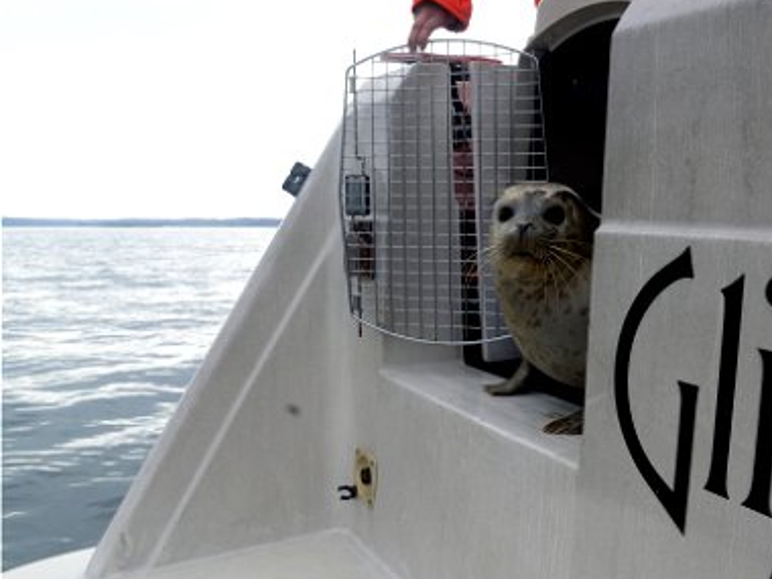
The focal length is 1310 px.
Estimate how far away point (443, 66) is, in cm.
205.2
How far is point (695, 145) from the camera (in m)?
1.456
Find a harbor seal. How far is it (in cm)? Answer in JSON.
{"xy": [545, 285], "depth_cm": 184.2}
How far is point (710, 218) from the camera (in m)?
1.444
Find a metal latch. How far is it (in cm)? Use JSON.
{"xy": [362, 478], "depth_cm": 222.4}
